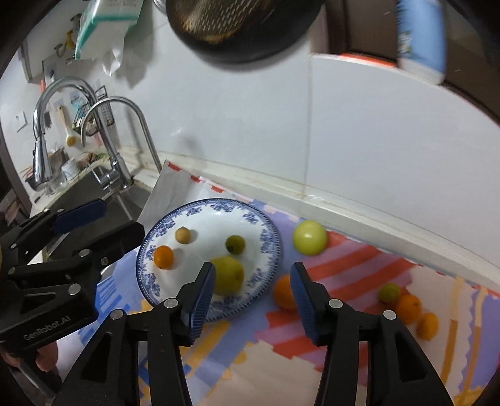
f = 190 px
(1) where is the faucet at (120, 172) relative to the camera? answer as x, y, z in centimetres, using x right, y down, z forward.
Solution: (-37.5, -12.1, 44.5)
